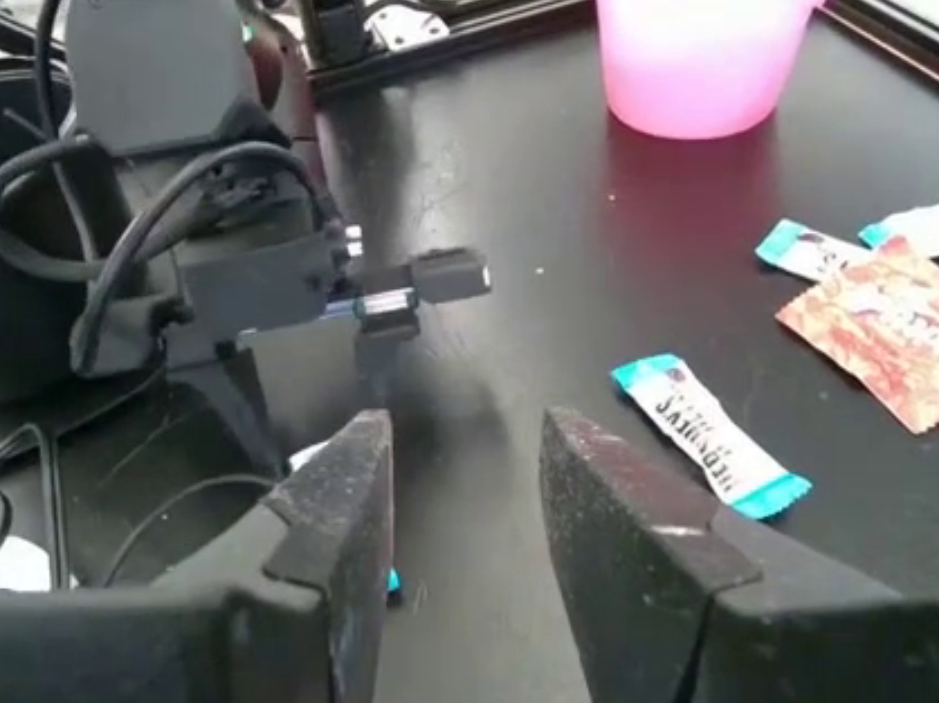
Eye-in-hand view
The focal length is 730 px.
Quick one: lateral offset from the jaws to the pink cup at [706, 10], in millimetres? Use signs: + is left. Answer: -160
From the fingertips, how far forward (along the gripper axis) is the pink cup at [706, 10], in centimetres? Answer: 34.4
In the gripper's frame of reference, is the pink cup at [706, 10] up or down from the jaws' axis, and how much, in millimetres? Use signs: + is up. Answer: 77
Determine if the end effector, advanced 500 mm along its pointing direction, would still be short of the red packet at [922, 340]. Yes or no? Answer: No.
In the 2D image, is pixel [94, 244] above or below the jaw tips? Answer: Above.
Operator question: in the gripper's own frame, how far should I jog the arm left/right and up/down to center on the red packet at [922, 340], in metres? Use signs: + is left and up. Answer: (-0.229, -0.068)
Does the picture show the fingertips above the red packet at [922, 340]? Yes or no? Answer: No.
